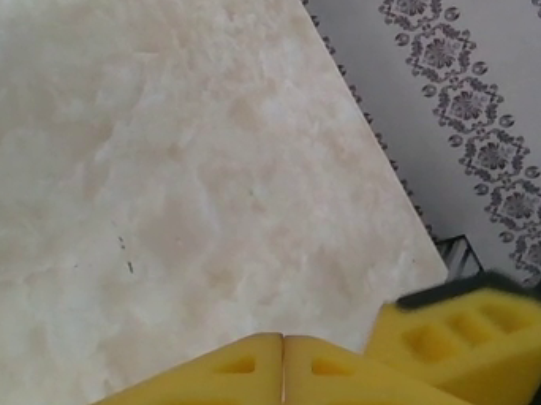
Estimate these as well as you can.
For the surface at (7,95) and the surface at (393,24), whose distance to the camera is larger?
surface at (393,24)
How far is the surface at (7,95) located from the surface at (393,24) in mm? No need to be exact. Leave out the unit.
414
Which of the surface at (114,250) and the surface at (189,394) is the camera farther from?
surface at (114,250)
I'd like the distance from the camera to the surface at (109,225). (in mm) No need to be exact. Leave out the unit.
344
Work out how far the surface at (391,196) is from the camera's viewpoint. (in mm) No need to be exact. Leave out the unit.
595
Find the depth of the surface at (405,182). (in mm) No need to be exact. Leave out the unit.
688
